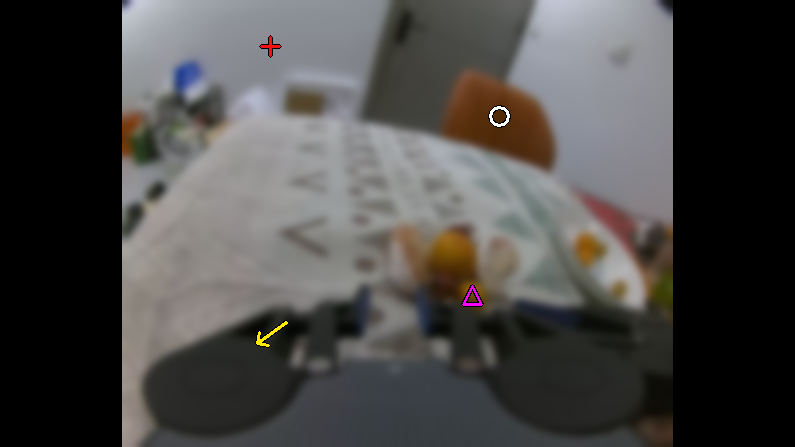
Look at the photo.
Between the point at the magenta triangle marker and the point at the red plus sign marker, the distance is 170 cm.
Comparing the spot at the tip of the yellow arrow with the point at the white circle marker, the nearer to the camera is the spot at the tip of the yellow arrow.
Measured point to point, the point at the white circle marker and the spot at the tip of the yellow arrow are 87 cm apart.
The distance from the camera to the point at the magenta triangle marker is 19 cm.
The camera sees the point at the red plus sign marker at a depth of 111 cm.
